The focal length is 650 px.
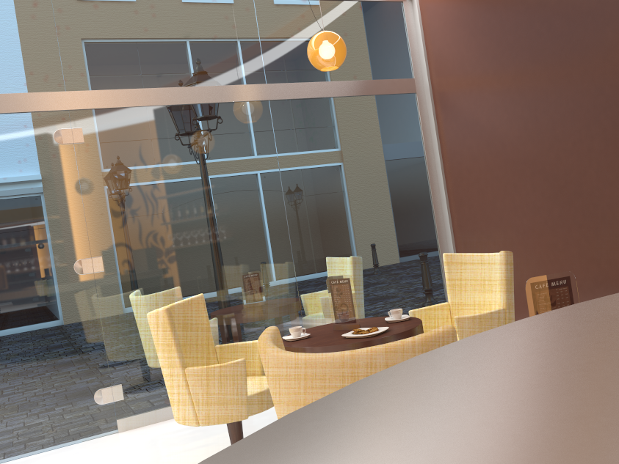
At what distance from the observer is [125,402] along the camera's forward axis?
5076 mm

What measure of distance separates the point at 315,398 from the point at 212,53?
4.38 meters

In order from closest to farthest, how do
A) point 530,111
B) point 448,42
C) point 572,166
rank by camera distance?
1. point 572,166
2. point 530,111
3. point 448,42

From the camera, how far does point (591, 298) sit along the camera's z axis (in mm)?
4815

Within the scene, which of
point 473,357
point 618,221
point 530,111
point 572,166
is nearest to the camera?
point 473,357

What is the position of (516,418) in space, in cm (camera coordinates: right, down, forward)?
(19, 17, 59)

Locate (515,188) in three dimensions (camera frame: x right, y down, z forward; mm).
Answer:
(1738, -371, 5423)

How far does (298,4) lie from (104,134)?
211 cm

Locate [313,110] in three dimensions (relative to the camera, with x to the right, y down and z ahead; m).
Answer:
(0.03, -1.10, 5.88)

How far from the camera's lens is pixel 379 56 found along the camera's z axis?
6193 millimetres

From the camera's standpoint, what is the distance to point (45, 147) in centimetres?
496

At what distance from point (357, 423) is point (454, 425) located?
0.10 metres

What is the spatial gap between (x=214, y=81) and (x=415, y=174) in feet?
6.86

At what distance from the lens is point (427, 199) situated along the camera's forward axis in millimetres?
6314

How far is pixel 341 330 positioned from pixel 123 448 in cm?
186

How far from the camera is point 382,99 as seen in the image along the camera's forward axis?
20.3ft

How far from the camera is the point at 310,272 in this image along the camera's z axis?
5.77 m

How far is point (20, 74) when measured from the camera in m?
4.93

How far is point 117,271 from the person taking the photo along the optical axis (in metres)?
5.11

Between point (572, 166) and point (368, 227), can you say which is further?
point (368, 227)

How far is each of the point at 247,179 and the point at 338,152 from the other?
35.9 inches

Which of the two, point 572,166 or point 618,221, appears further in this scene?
point 572,166

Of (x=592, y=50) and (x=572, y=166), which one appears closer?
(x=592, y=50)
